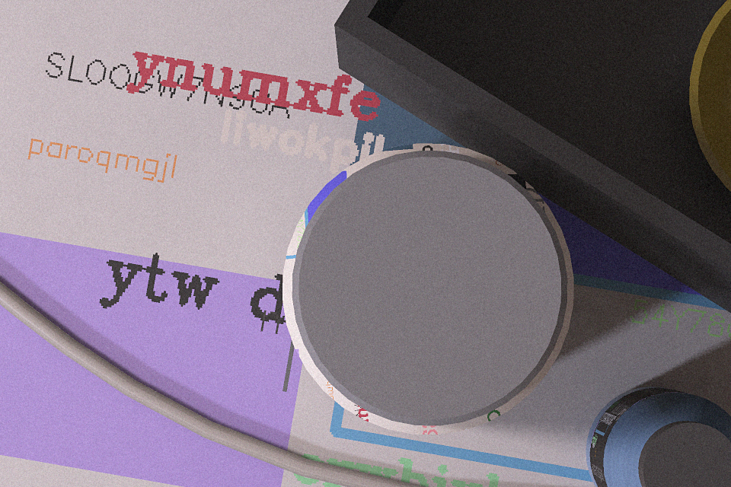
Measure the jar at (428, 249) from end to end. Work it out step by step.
True size ≈ 8.7 cm
Opposite edges: (428, 144), (428, 434)
Size in pixels = 434 - 144 = 290 px
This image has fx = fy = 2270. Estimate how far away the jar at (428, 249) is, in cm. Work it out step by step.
Distance = focal length * true size / size in pixels = 2270 * 8.7 / 290 = 68.1 cm
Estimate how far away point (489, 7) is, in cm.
80.3
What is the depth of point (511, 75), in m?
0.802
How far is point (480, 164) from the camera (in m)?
0.664
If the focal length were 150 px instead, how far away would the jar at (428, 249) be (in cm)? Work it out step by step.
Distance = focal length * true size / size in pixels = 150 * 8.7 / 290 = 4.5 cm
